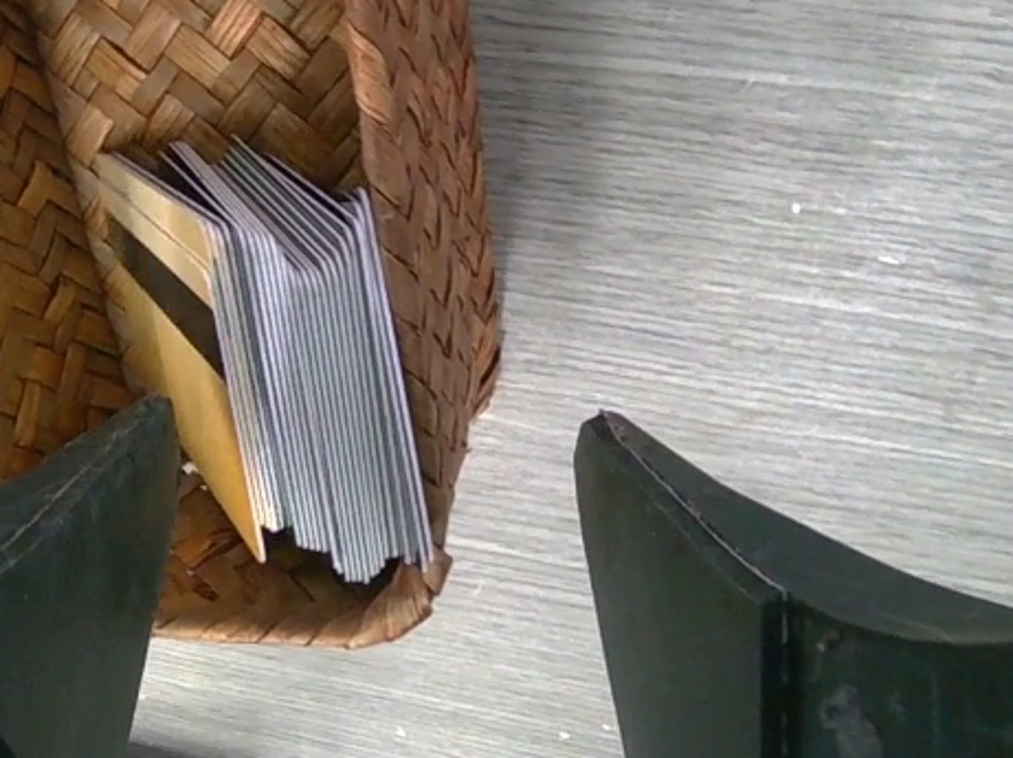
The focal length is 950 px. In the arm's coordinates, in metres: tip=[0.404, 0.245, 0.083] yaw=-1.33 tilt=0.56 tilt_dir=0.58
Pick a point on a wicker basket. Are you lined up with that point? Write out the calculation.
Wicker basket: at (223, 3)
Spot straight below the gripper: (374, 420)
Error right in the picture ≈ -0.044 m
Error up in the picture ≈ 0.060 m
Picture right, in the arm's axes = (cos(yaw), sin(yaw)) = (cos(-1.33), sin(-1.33)) = (0.238, -0.971)
Picture up, in the arm's axes = (-sin(yaw), cos(yaw)) = (0.971, 0.238)
Move = error right × picture right + error up × picture up = -0.044 × (0.238, -0.971) + 0.060 × (0.971, 0.238) = (0.048, 0.057) m
Target = tip + move = (0.404, 0.245) + (0.048, 0.057) = (0.452, 0.302) m
Distance to move = √(0.048² + 0.057²) = 0.075 m
Lined up (within 0.02 m)? 0.075 ≥ 0.02, so no
